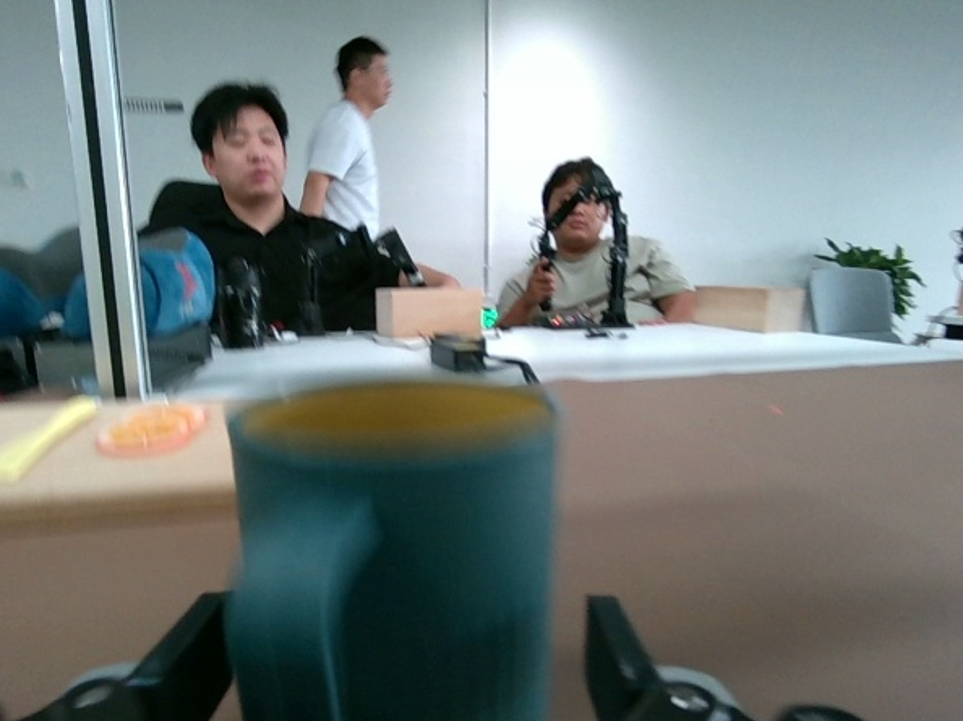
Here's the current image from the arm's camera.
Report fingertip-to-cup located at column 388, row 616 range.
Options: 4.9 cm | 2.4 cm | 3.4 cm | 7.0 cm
4.9 cm
